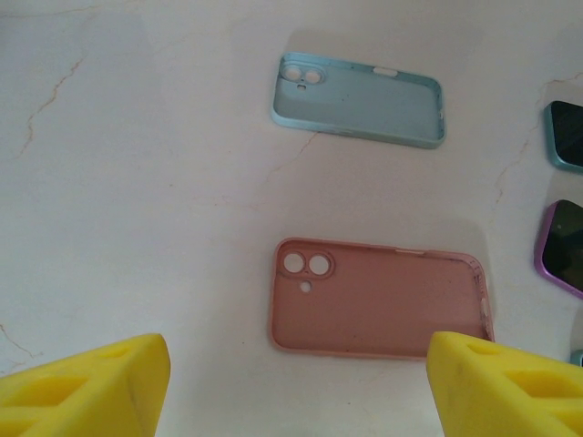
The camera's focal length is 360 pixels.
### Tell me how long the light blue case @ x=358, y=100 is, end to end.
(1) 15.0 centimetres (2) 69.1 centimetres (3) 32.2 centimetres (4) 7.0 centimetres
1

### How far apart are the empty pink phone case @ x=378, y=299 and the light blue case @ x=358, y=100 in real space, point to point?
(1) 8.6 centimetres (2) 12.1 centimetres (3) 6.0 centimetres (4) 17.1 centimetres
4

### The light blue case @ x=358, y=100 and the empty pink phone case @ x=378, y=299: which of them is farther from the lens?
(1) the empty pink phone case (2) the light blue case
2

